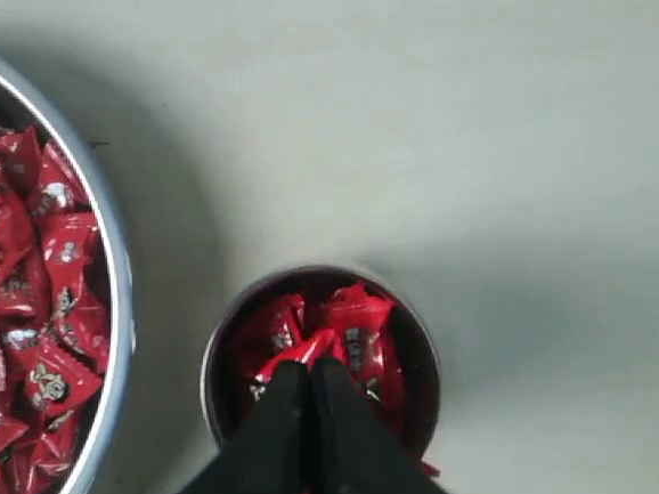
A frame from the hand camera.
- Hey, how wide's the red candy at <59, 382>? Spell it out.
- two centimetres
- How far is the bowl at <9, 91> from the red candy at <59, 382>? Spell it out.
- eleven centimetres
